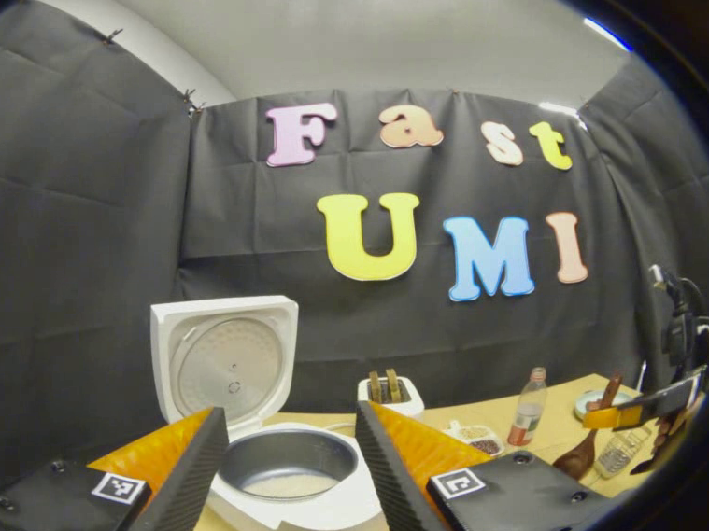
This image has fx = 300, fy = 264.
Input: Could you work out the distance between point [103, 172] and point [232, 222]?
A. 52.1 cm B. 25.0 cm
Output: A
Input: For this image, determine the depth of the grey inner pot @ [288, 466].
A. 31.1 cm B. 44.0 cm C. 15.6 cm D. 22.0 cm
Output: B
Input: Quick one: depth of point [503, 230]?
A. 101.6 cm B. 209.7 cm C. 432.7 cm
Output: A
